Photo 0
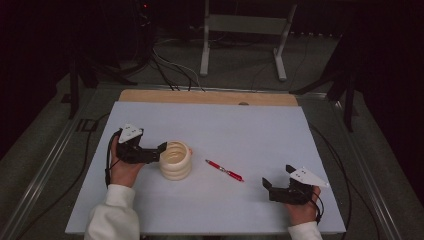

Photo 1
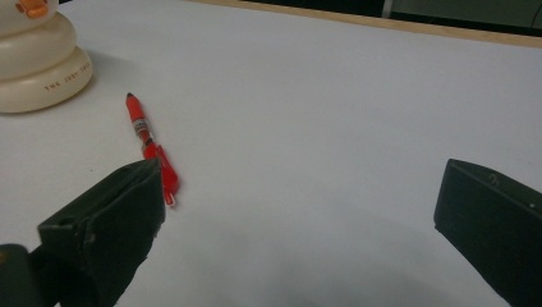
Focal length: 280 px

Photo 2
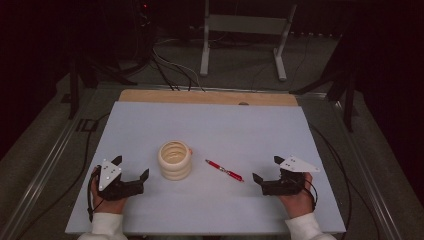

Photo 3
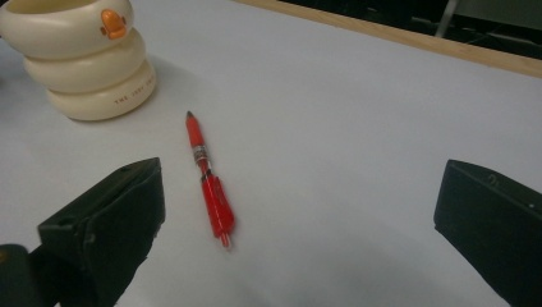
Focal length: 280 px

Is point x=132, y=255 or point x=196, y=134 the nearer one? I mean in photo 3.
point x=132, y=255
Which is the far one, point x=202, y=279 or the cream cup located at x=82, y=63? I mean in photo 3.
cream cup located at x=82, y=63
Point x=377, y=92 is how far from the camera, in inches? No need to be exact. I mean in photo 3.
12
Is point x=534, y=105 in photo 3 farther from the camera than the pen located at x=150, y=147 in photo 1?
Yep.
